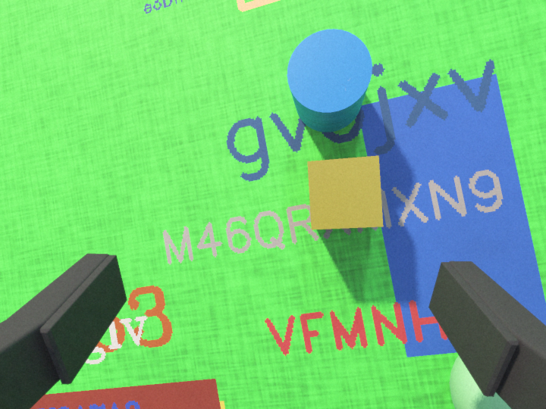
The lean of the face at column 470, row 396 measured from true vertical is 26 deg.
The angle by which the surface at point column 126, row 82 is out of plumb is 90 deg.
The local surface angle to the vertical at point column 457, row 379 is 2 deg.
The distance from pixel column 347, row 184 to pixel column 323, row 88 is 4cm.
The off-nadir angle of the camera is 10 deg.
